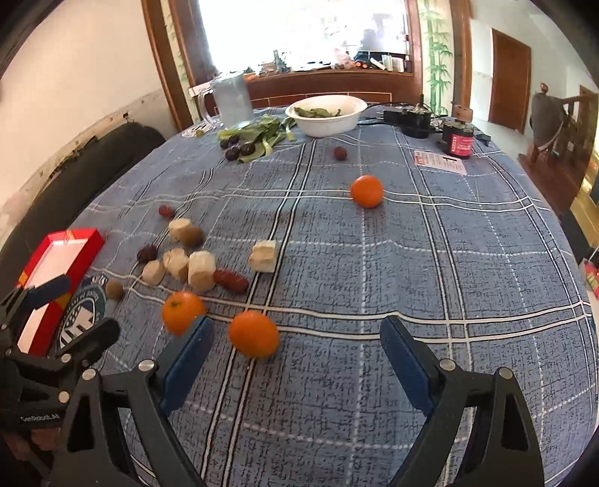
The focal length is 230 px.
<question>quick check: the small round orange fruit at <252, 332> or the white bowl closer to cam?</question>
<answer>the small round orange fruit</answer>
<question>will need to grip the small round orange fruit at <252, 332>, how wide is it</question>
<answer>3.3 cm</answer>
